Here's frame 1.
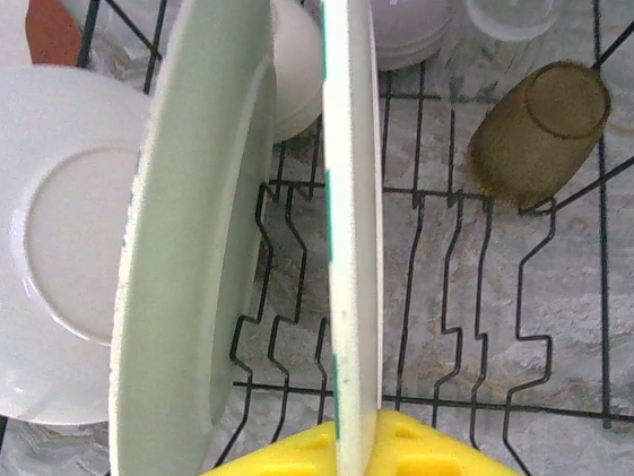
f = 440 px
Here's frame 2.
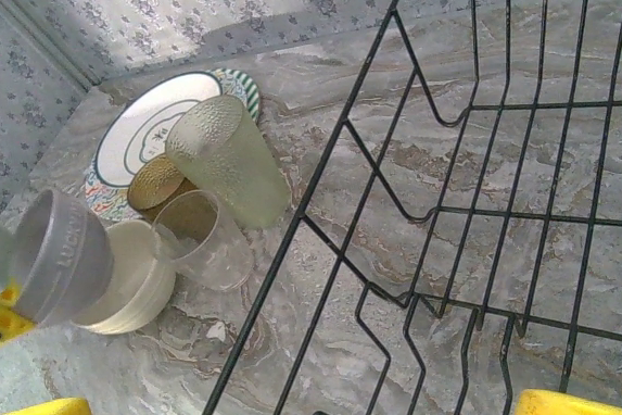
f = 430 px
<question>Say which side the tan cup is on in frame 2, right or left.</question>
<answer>Left.</answer>
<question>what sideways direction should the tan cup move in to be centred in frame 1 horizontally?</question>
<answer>Left.</answer>
